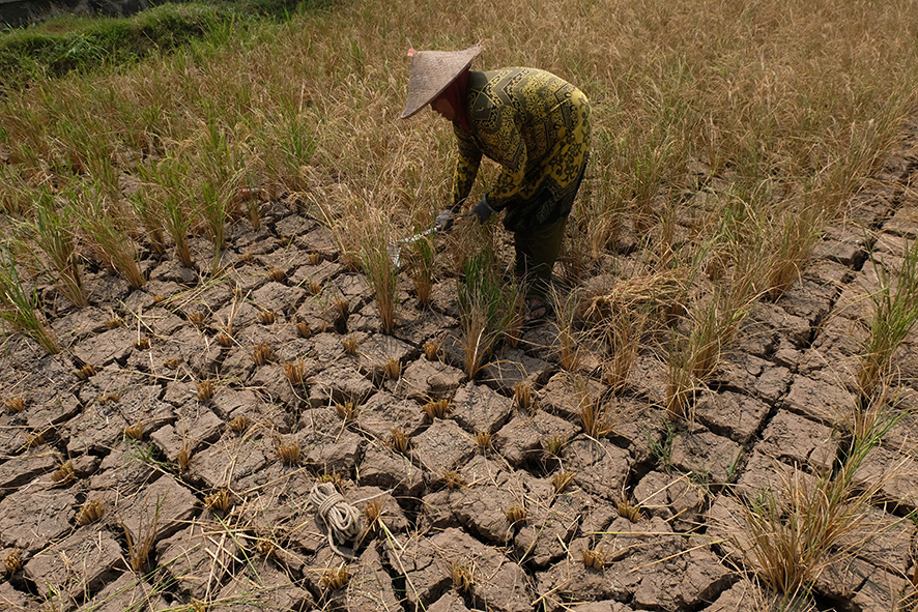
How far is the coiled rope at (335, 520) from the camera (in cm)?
218.2
